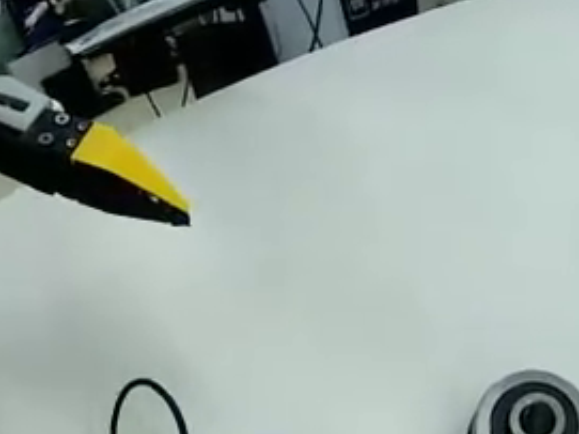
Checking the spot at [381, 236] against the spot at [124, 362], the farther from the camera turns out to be the spot at [381, 236].
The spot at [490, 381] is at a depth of 6 inches.
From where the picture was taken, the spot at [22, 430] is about 6 inches away.
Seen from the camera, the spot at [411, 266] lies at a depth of 8 inches.
